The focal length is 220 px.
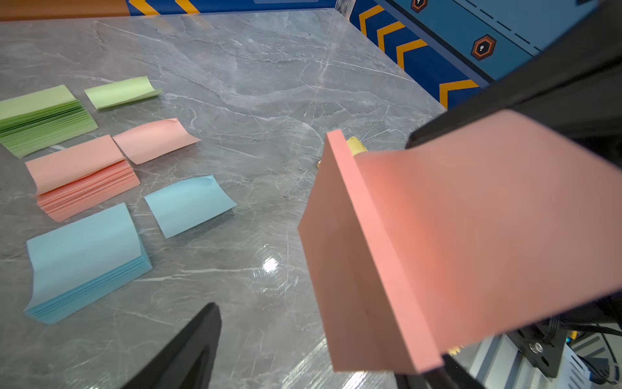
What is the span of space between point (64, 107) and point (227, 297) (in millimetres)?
271

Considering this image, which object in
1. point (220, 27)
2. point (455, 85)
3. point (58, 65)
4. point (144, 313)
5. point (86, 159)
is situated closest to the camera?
point (144, 313)

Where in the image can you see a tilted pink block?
[454, 242]

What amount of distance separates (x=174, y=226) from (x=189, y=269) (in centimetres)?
4.5

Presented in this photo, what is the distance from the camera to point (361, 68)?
52.1 centimetres

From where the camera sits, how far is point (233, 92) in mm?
368

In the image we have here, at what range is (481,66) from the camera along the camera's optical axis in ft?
1.689

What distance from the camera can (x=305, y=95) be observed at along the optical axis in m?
0.415

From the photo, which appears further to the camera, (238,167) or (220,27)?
(220,27)

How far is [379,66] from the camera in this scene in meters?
0.549

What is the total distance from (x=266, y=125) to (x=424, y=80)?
52.3 centimetres

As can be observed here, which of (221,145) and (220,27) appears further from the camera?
(220,27)

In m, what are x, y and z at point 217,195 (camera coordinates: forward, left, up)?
(0.269, 0.107, -0.005)

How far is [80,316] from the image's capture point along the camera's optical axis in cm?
18.8

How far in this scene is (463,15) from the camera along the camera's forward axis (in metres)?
0.504

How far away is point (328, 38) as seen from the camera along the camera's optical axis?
0.552 meters

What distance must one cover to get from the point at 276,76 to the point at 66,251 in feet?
1.237

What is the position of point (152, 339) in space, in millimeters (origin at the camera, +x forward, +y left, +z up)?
(193, 134, -123)
